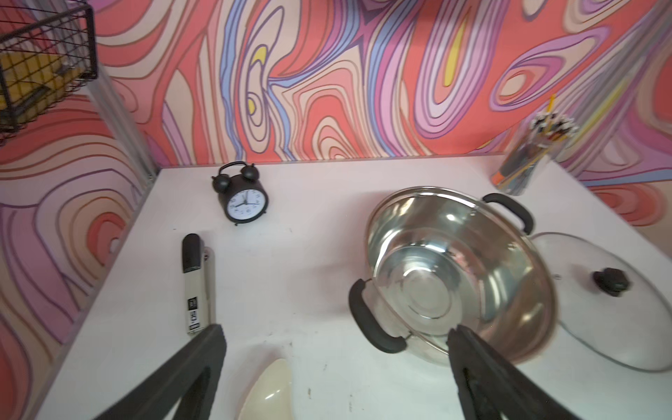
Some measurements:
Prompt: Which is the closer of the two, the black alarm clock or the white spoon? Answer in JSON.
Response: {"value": "white spoon"}

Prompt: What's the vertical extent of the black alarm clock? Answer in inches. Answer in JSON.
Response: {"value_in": 3.7}

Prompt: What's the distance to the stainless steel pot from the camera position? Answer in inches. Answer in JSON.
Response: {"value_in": 17.9}

